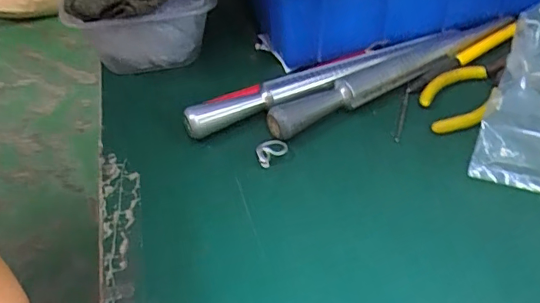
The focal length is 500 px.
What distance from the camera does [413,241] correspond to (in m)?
0.298

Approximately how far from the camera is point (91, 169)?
4.286ft

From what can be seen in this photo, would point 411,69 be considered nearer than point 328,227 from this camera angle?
No

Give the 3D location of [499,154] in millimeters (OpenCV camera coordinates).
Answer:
(148, 2, 323)

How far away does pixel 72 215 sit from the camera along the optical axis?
1.304m

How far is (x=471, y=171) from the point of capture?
1.067ft

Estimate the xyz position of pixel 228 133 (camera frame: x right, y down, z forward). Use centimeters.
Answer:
(-2.8, -1.2, 34.6)

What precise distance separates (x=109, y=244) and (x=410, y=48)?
0.265 m

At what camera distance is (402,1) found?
1.223 feet

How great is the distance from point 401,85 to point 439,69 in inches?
1.51

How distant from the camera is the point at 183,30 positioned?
38.3 centimetres

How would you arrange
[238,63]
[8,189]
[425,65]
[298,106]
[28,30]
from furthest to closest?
1. [28,30]
2. [8,189]
3. [238,63]
4. [425,65]
5. [298,106]

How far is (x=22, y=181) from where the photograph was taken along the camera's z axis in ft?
4.524

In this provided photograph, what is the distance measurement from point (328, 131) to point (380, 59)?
0.268 ft

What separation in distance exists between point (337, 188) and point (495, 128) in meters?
0.110

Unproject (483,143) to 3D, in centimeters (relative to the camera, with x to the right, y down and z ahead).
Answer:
(13.8, -0.5, 32.5)

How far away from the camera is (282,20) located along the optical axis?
1.218 ft

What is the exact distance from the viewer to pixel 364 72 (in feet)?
1.223

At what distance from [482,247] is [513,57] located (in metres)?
0.151

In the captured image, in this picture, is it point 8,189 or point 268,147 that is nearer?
point 268,147

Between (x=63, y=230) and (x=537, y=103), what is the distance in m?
1.232

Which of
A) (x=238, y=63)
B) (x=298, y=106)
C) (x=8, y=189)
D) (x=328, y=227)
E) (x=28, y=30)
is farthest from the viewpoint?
(x=28, y=30)

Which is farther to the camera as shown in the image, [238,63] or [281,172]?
[238,63]
